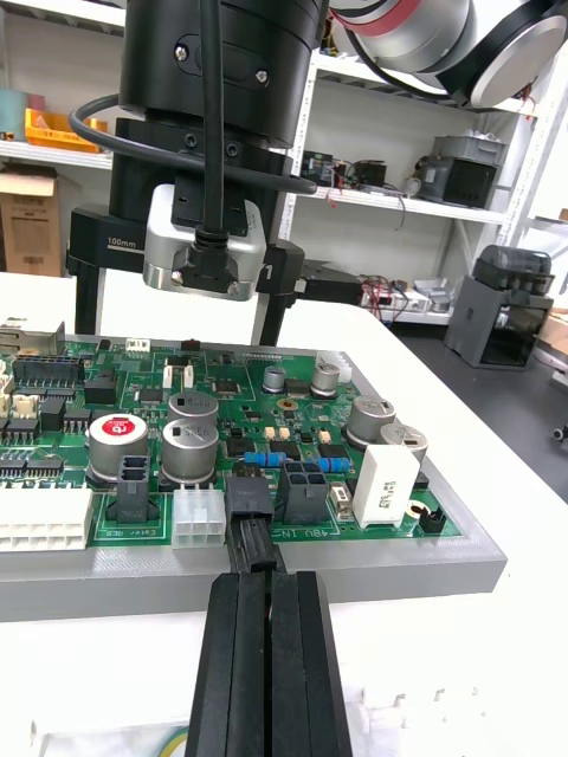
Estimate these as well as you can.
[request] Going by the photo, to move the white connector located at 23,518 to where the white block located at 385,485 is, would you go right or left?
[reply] right
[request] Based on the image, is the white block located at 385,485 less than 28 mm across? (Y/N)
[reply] Y
